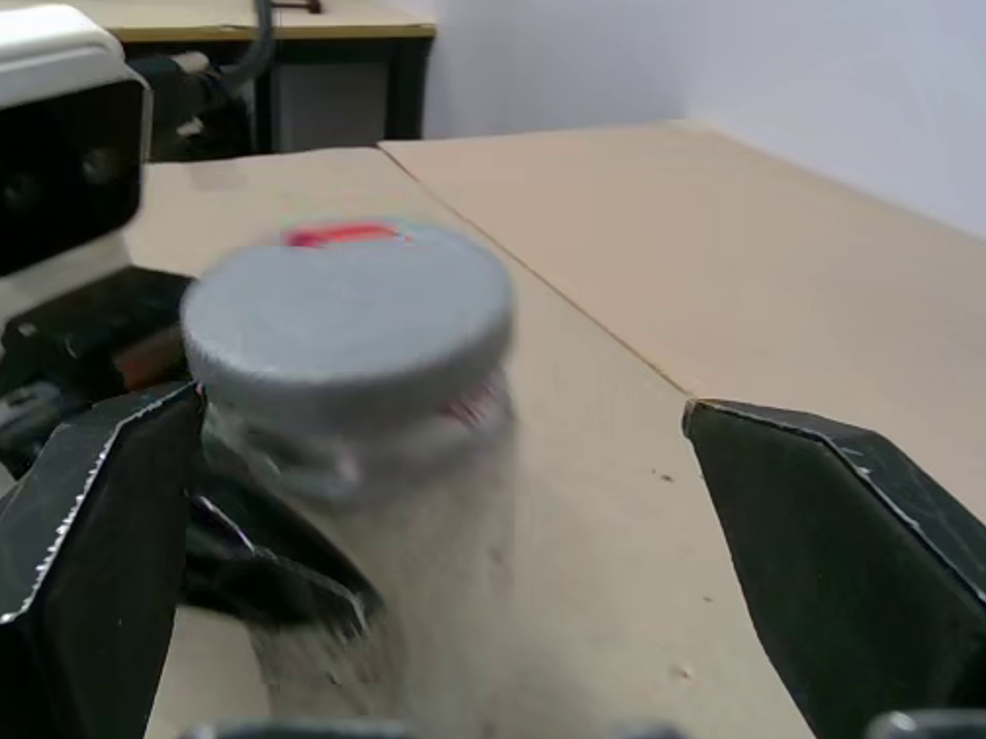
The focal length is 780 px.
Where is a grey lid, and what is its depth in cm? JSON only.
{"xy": [351, 331], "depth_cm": 10.1}
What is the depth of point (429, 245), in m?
0.120
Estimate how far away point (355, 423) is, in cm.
9.8
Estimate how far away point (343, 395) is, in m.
0.096
